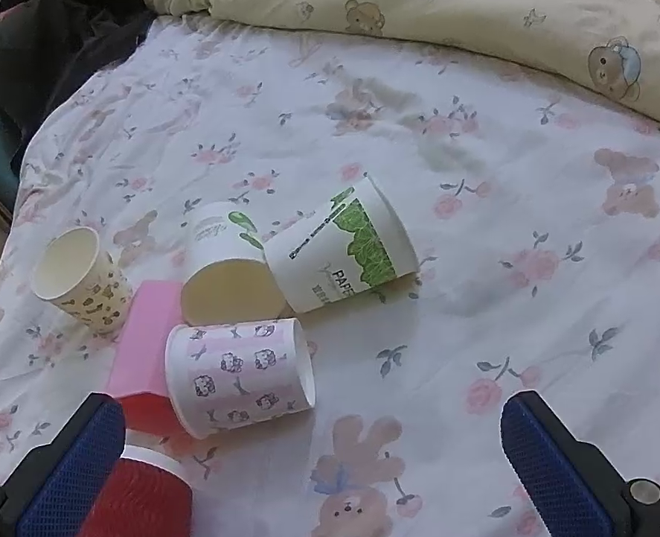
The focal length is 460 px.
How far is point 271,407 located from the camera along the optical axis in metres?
0.239

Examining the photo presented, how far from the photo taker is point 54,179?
0.528 meters

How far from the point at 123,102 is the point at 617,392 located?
2.223 feet

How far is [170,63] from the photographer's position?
63.7 cm

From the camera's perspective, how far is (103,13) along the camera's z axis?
0.932 meters

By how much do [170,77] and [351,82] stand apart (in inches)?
12.08

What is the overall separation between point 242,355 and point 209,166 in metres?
0.272

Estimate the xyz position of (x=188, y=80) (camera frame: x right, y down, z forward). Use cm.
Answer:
(-19.3, -25.9, 57.4)

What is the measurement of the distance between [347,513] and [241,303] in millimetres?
141

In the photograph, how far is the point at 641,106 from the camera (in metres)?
0.288

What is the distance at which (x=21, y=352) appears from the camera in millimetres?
361

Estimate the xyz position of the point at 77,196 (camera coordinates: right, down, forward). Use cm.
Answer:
(-30.5, -8.6, 48.9)

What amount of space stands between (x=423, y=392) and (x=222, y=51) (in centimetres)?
56.8

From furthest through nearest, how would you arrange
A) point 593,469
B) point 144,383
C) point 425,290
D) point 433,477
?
point 425,290 > point 144,383 > point 433,477 > point 593,469

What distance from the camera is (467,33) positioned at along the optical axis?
387 mm

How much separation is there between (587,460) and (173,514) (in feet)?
0.722

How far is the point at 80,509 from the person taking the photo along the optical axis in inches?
3.10

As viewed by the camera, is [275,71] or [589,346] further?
[275,71]

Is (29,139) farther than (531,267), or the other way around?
(29,139)

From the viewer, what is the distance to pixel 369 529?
8.30 inches

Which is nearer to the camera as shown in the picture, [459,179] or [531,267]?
[531,267]

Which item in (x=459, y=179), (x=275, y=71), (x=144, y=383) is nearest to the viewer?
(x=144, y=383)

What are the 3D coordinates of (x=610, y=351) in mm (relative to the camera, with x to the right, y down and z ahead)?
(159, 47, 221)
